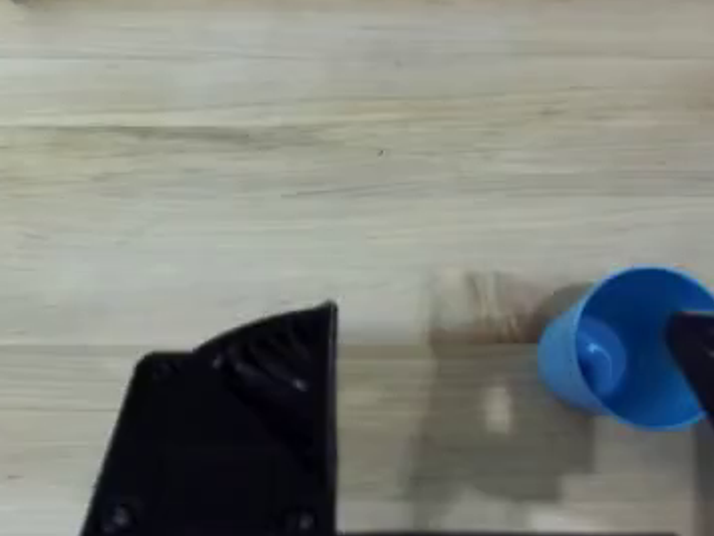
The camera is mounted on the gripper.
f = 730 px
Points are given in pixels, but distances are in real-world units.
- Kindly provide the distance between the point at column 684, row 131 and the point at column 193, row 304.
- 0.331 m
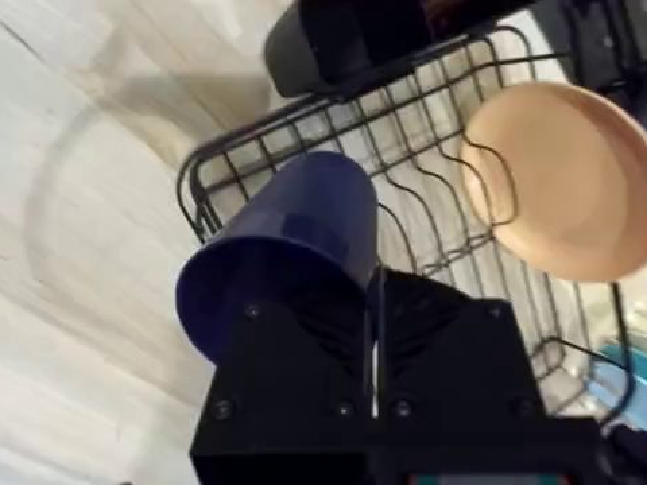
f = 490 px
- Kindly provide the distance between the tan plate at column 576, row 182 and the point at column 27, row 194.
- 0.397 m
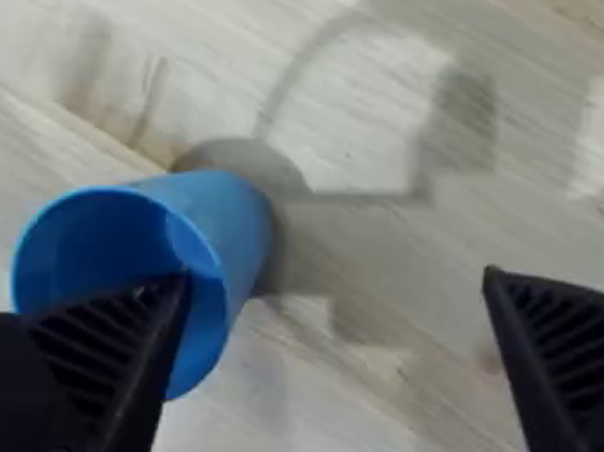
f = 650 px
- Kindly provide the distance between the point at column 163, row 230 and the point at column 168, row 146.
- 0.040 m
